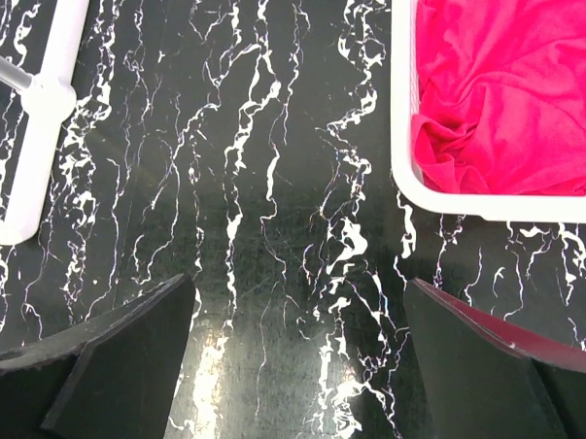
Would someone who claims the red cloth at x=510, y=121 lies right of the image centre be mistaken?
no
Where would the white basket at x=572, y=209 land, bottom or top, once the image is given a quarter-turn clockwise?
bottom
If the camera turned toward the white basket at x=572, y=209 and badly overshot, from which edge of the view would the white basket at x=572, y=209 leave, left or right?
left
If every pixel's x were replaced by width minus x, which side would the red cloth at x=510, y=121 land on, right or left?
left
